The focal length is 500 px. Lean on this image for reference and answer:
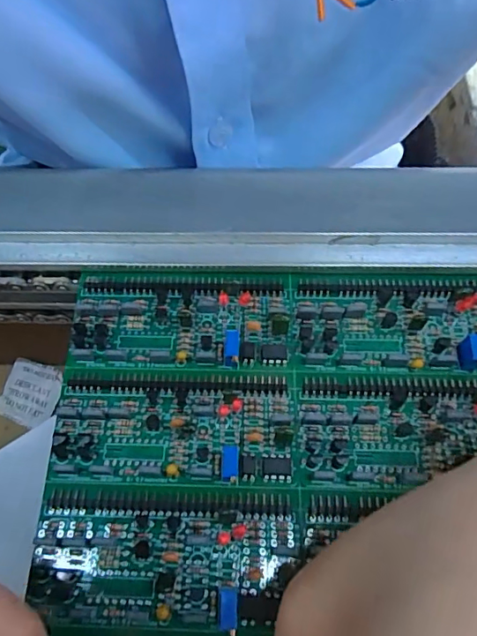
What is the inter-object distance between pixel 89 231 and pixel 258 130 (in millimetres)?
88

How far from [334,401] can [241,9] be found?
145mm

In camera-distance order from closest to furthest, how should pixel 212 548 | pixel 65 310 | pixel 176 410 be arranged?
pixel 212 548 → pixel 176 410 → pixel 65 310

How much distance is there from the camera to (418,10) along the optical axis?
181 millimetres

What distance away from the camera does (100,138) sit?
0.682ft

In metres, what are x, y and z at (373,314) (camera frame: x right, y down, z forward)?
(0.050, -0.001, 0.189)

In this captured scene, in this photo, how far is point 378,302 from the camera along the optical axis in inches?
7.52

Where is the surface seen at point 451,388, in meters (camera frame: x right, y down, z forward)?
(0.074, 0.025, 0.177)

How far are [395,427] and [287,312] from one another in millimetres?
55

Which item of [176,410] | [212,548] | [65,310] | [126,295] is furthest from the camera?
[65,310]

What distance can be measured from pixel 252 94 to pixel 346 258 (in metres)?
0.079

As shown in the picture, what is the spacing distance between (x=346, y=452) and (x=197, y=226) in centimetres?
10.0

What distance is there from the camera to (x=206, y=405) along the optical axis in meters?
0.172

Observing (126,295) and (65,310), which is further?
(65,310)

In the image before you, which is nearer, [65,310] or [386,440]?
[386,440]

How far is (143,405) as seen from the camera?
0.562ft

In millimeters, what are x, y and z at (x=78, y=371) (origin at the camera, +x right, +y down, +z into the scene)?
(-58, 19, 175)

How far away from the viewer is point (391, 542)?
96 mm

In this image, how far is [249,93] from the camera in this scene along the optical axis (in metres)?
0.209

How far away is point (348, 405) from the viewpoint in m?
0.173

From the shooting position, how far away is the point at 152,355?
180mm

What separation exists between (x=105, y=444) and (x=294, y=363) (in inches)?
2.83
